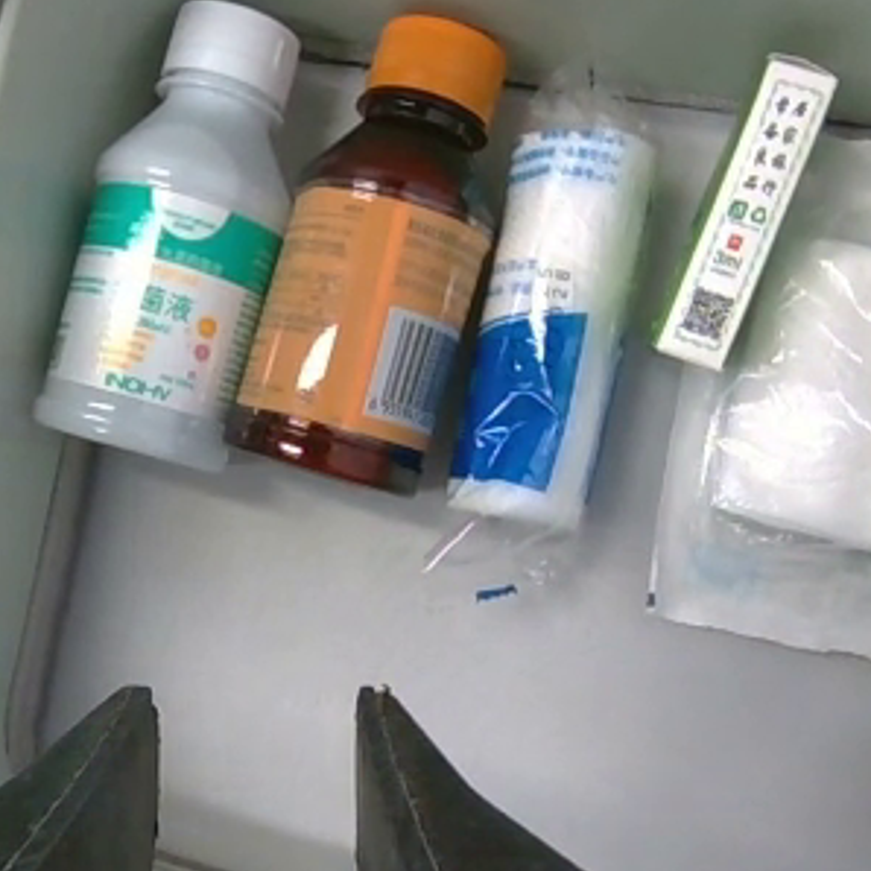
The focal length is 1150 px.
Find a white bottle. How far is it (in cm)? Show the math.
Position in the image: (191, 211)
Edge pixels: (126, 446), (240, 7)
Apparent size = sqrt((240 - 126)**2 + (446 - 7)**2) = 454 px
True size ~ 9.8 cm
Depth = focal length * true size / apparent size = 1150 * 9.8 / 454 = 24.8 cm
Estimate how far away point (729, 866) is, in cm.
25.7
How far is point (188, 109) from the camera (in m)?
0.248
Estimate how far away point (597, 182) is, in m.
0.232
